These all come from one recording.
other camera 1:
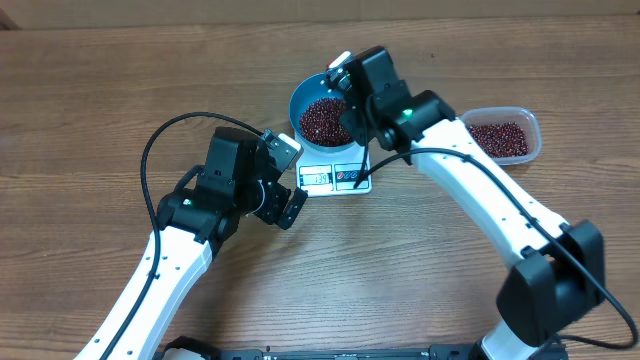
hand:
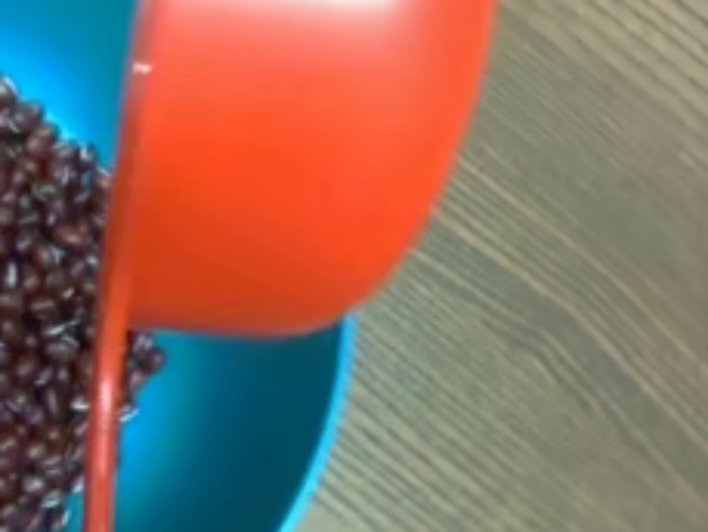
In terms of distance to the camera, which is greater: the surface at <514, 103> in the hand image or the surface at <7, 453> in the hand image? the surface at <514, 103> in the hand image
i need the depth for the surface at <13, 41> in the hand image about 22.5 cm
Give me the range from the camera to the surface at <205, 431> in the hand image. about 21.5 cm
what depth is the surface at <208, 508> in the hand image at about 19.8 cm
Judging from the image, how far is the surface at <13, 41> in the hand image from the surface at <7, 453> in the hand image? about 9.5 cm
